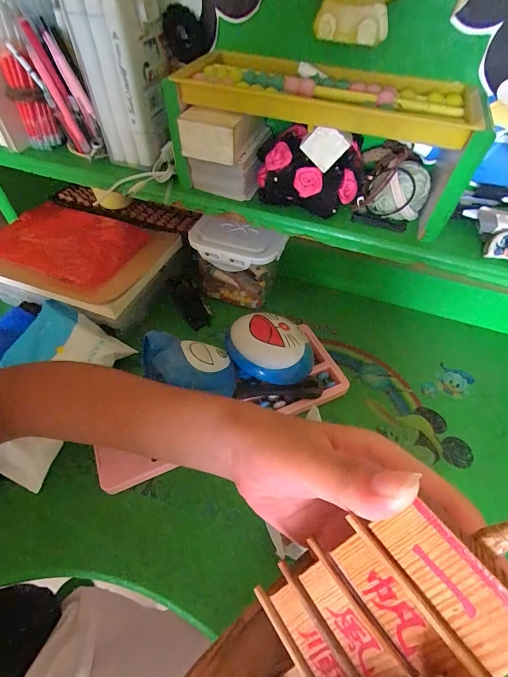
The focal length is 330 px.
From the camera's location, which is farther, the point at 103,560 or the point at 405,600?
the point at 103,560

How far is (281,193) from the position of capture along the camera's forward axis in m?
0.310

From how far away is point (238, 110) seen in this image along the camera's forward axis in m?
0.272

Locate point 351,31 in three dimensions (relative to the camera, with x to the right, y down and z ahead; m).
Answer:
(0.070, -0.223, 0.240)

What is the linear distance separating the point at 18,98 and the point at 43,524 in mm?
439

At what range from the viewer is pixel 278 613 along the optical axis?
0.458 ft

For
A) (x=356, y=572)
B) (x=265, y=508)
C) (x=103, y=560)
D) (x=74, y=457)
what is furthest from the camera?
(x=74, y=457)

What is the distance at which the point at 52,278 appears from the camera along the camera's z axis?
0.371 meters

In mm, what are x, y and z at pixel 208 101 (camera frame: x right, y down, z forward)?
(-37, -195, 273)

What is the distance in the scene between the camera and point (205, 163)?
0.308 meters

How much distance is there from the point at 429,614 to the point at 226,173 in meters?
0.331

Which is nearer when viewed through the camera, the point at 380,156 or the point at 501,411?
the point at 380,156

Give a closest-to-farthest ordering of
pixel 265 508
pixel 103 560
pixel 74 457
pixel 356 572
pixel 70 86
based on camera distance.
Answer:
pixel 356 572 < pixel 265 508 < pixel 103 560 < pixel 74 457 < pixel 70 86

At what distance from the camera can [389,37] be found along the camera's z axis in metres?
0.264

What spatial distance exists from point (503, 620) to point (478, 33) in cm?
36.5

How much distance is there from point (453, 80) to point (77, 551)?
1.635ft

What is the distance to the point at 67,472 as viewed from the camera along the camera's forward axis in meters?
0.308

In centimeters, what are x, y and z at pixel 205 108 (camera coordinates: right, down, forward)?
(-4.1, -19.4, 28.0)

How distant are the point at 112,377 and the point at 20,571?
17.8 cm

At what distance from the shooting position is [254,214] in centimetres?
32.2

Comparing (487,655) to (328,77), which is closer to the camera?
(487,655)

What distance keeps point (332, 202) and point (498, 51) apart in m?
0.159

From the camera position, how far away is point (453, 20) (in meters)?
0.250
